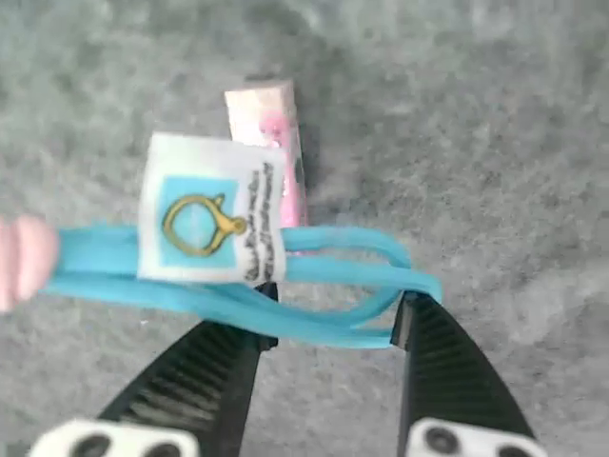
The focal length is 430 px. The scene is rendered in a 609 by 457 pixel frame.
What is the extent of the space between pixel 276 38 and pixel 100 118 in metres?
0.062

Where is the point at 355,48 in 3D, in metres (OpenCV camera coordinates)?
(0.012, -0.053, 0.125)

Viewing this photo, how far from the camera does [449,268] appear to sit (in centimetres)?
15.7

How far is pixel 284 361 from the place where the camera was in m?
0.183

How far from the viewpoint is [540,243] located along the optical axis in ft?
0.493

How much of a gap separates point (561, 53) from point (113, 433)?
14.3 cm

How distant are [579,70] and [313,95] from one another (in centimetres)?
7.8

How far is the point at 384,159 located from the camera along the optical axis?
13.9 cm

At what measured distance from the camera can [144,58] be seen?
0.426 ft

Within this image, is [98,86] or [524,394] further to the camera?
[524,394]

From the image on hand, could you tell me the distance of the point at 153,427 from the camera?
7.8 cm

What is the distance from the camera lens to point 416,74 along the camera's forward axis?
127 mm

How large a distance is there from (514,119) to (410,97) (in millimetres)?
33

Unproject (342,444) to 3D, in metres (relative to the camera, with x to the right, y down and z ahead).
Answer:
(0.014, 0.103, 0.206)

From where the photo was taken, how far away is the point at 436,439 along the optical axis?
7.5 centimetres

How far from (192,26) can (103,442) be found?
0.357 ft

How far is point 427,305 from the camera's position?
12.4 cm

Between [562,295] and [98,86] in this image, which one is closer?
[98,86]

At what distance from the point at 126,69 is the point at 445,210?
0.367 feet

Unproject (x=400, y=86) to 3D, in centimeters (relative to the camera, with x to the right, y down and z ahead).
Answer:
(2.6, -4.3, 12.9)

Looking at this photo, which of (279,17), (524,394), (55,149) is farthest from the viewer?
(524,394)

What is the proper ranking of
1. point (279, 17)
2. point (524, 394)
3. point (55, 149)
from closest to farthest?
1. point (279, 17)
2. point (55, 149)
3. point (524, 394)
